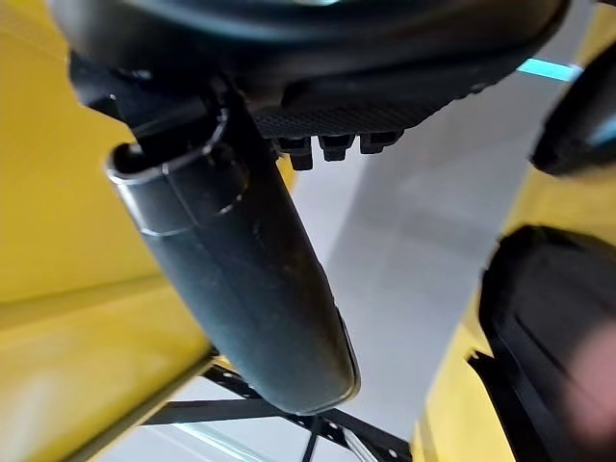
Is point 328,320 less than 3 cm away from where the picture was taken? nope
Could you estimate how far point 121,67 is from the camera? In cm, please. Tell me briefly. Somewhere near 5 cm.
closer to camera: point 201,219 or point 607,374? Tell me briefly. Going with point 201,219.
